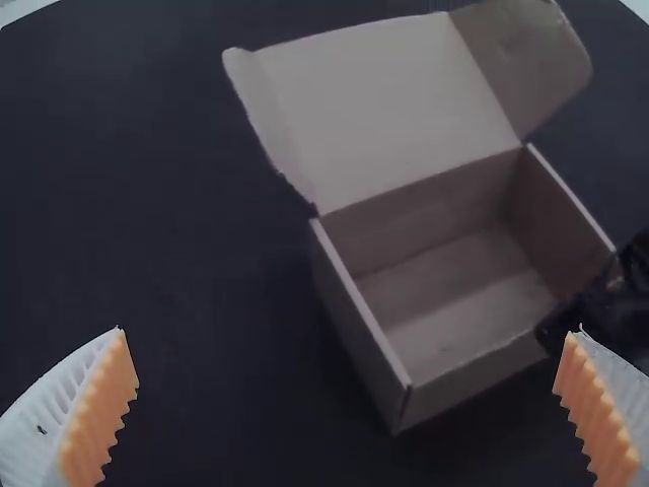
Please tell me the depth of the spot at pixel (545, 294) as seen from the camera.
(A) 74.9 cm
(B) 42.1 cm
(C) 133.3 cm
(B)

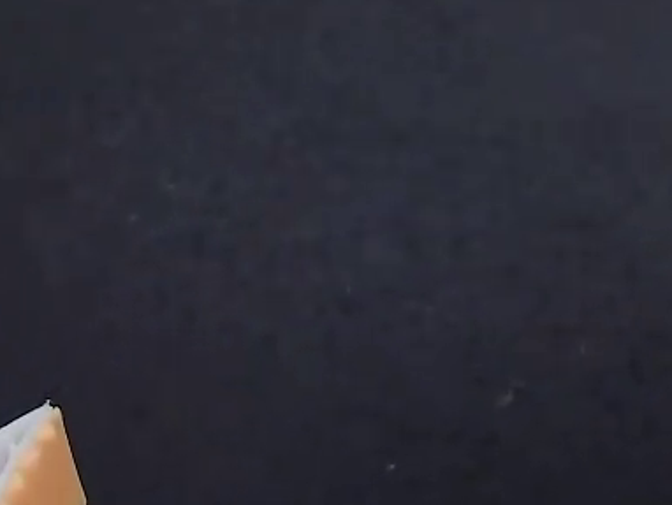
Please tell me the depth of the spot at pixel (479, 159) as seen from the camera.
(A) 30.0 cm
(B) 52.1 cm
(A)

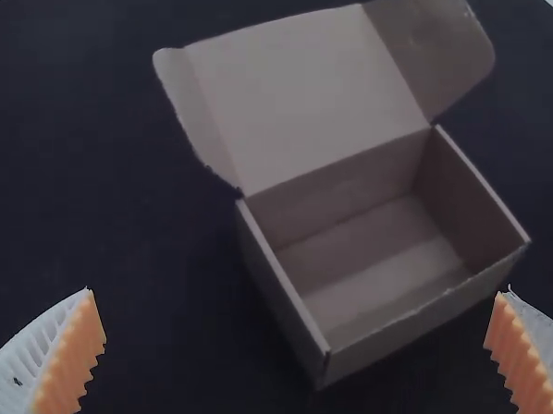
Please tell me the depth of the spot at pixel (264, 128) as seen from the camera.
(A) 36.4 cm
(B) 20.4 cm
(A)

